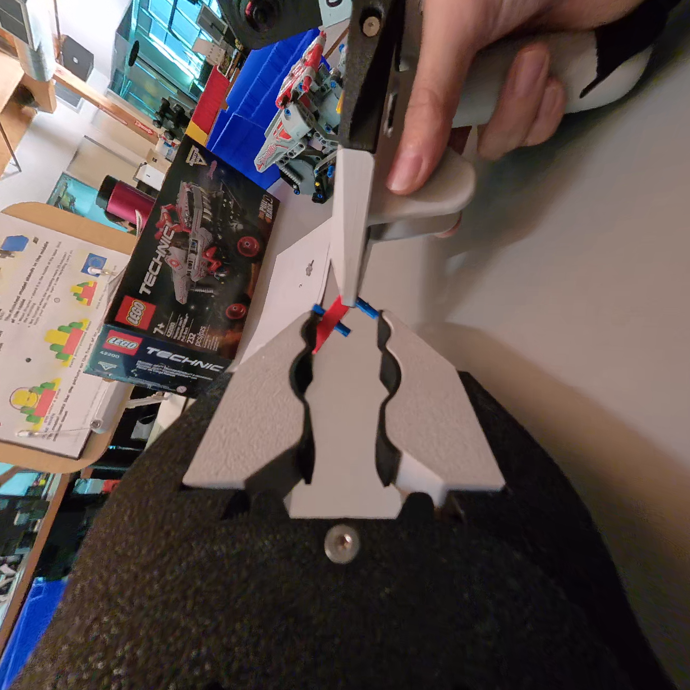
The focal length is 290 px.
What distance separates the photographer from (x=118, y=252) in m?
0.423

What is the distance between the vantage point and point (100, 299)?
16.17 inches

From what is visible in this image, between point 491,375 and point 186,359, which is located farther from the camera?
point 186,359

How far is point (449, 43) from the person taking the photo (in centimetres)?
9.9

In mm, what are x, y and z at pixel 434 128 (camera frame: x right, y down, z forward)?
(34, -81, 108)

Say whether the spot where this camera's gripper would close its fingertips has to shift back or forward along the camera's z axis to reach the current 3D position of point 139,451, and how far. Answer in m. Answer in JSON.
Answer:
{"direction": "forward", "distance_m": 0.615}

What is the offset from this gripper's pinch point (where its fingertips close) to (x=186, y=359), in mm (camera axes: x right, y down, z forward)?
(-198, 32, 208)

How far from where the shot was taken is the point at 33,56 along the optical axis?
3.842 m

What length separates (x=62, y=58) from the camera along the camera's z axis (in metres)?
4.696

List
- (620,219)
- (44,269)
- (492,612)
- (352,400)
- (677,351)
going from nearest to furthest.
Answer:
(492,612) < (677,351) < (620,219) < (352,400) < (44,269)

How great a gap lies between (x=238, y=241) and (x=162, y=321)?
0.148 m

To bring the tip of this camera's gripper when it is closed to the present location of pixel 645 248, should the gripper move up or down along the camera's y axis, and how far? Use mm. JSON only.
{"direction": "up", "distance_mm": 22}

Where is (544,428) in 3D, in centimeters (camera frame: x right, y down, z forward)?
(7.9, 3.3, 11.4)

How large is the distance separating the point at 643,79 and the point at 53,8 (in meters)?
7.847

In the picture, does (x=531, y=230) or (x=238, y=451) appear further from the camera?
(x=531, y=230)

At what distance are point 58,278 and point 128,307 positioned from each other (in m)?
0.193

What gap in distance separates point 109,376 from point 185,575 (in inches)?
15.69

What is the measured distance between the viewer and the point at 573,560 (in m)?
0.052

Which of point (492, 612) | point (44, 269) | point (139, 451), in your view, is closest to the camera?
point (492, 612)

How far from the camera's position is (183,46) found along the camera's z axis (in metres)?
4.978

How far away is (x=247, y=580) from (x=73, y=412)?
0.490 meters

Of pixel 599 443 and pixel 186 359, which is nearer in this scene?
pixel 599 443

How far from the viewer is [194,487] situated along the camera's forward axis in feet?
0.205

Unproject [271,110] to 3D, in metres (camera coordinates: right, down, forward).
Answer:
(-0.149, -0.474, 0.586)

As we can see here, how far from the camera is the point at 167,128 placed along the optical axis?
1999mm

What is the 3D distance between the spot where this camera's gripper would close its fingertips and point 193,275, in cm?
28.7

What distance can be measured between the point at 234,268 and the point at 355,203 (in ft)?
1.040
